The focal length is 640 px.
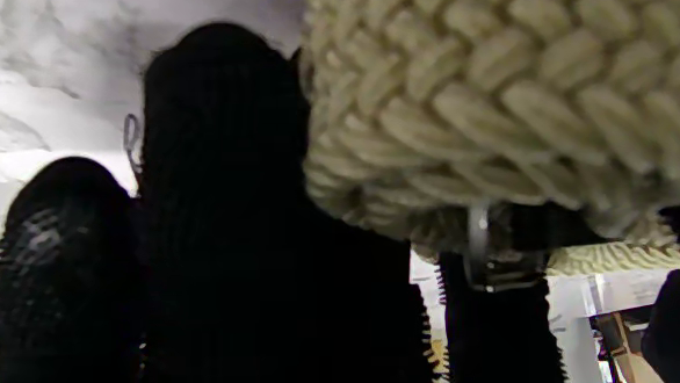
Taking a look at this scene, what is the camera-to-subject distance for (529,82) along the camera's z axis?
0.178ft

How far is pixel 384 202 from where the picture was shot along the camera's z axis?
6.4cm

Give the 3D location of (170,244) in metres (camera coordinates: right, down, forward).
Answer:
(-0.017, 0.005, 0.063)

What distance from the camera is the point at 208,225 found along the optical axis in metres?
0.062

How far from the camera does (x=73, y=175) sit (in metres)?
0.090

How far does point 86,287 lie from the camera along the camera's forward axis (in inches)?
3.53

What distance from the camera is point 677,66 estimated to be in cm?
5.5

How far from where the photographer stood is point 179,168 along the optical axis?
0.210 ft

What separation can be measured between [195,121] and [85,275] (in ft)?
0.121

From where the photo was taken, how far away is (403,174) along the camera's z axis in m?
0.060

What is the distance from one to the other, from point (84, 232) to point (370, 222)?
0.044m

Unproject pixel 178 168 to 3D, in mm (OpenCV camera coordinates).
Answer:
(-16, -2, 64)

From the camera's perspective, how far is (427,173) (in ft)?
0.195

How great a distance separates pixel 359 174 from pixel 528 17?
0.068 feet

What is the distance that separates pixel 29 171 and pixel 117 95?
0.039 meters

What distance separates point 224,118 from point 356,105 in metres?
0.014

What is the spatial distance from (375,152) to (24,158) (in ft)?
0.319

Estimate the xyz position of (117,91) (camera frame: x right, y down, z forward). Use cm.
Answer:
(-3.7, -1.7, 10.7)
